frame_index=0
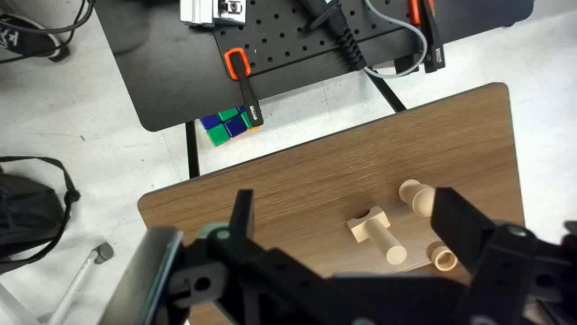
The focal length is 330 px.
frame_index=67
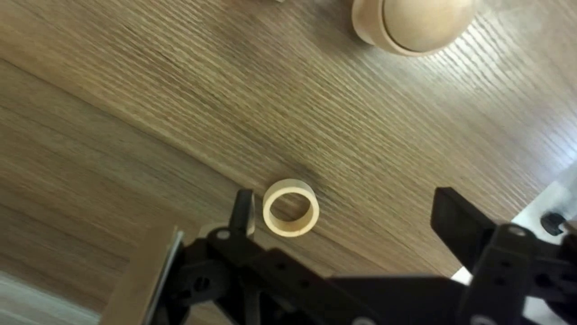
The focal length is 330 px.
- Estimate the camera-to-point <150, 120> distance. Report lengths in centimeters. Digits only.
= 22.6
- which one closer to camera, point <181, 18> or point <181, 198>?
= point <181, 18>
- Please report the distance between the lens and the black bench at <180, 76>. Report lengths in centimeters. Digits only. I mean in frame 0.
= 48.6
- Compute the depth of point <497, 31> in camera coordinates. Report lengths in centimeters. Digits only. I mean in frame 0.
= 128.7
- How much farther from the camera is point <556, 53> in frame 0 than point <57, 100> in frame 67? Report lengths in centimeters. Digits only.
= 111.3
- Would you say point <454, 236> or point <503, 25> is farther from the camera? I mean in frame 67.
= point <503, 25>
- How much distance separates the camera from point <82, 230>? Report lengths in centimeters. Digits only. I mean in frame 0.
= 134.9
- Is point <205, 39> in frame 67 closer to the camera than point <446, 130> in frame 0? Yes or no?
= yes
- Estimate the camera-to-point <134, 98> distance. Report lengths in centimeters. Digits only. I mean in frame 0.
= 48.8
